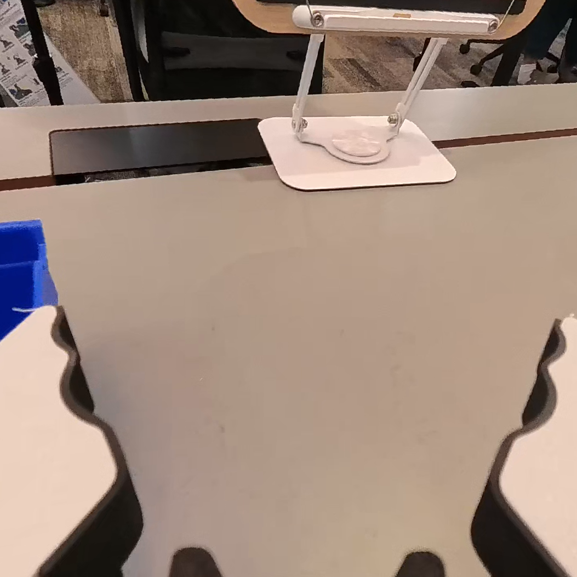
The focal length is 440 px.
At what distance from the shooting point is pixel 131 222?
0.434m

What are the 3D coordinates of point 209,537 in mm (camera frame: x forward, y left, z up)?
(241, 44, -142)

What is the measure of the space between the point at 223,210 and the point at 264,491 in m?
0.289

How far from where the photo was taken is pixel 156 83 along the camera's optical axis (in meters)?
1.252

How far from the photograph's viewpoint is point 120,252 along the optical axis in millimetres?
403

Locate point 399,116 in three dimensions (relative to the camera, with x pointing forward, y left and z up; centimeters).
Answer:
(58.9, -14.7, 21.9)

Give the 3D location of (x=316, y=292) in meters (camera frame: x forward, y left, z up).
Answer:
(0.388, -0.026, -0.006)

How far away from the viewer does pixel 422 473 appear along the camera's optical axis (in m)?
0.276

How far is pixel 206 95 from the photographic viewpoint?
1310mm

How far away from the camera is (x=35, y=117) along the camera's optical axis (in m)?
0.557

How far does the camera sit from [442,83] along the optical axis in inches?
110.42

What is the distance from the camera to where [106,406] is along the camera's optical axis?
0.969 feet

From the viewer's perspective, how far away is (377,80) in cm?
274.4
